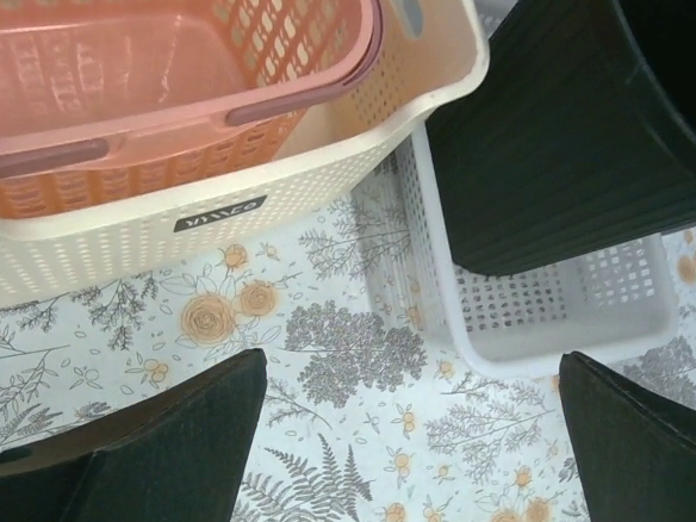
the pink basket located at (91,73) lateral offset from jaws = left 24.9 cm
gripper advance to level with the pink basket located at (91,73) = 29.3 cm
